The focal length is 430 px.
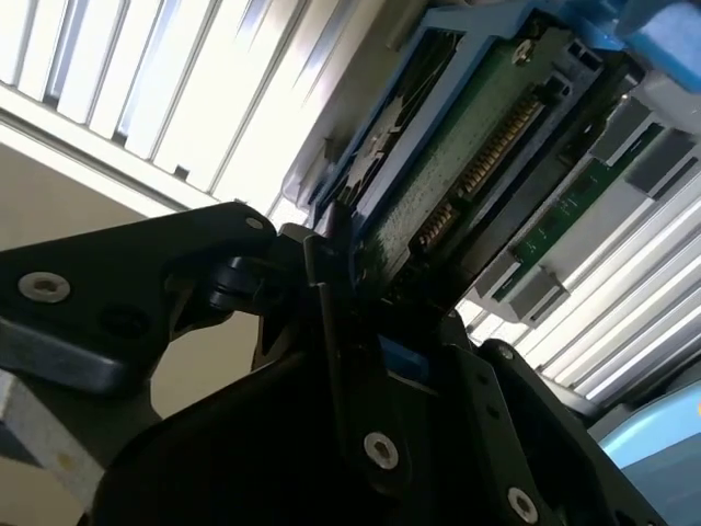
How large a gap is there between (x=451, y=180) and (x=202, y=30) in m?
0.201

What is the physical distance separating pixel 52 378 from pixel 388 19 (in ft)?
0.767

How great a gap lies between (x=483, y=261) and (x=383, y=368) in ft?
0.127

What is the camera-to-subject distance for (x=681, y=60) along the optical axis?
71 millimetres

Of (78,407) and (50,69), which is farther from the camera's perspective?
(50,69)

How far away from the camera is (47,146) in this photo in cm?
26.3

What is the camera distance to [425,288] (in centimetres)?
10.7

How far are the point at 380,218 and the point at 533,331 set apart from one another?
268 mm

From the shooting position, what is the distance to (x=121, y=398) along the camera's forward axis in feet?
0.207

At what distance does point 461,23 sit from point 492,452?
0.116 m

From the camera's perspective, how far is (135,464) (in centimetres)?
5.3

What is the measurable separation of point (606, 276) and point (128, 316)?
337mm

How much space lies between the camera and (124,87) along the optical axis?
24.6 centimetres

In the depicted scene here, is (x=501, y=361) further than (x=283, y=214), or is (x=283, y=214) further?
(x=283, y=214)

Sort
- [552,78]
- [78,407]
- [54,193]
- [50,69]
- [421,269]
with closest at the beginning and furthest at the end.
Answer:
[78,407] → [552,78] → [421,269] → [50,69] → [54,193]

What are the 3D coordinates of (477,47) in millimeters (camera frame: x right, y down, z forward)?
(31, -54, 106)

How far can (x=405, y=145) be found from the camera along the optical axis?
123 mm

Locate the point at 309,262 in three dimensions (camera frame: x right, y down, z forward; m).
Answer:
(-0.010, -0.001, 0.104)

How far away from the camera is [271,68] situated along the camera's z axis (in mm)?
243

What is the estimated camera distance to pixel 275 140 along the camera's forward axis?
264 millimetres

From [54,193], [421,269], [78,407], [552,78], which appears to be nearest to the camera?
[78,407]

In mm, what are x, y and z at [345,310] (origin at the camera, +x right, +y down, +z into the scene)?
(-1, 9, 91)

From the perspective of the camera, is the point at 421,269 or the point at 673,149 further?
the point at 673,149
